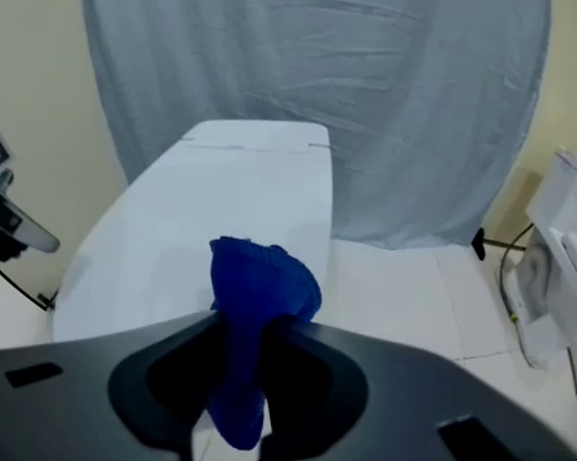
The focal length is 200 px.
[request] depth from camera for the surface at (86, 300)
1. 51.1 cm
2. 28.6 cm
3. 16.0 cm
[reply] 3.
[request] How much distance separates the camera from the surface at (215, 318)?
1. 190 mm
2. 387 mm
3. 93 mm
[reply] 3.
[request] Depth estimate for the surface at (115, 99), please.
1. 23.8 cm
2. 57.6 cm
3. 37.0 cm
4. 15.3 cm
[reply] 2.
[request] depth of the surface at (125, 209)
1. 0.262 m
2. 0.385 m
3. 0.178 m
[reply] 1.
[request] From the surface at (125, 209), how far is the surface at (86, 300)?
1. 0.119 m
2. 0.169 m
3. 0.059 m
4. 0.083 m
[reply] 2.
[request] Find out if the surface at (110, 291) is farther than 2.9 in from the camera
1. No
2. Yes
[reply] 2.
